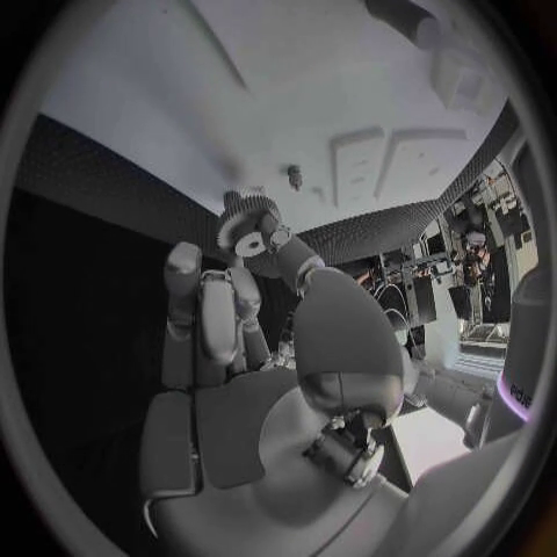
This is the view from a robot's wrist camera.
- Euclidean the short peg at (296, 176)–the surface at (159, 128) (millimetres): 130
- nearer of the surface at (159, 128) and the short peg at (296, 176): surface at (159, 128)
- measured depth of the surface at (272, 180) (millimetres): 162
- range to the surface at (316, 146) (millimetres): 124
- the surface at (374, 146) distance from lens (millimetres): 115
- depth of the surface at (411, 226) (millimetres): 319
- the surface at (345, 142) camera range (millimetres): 115
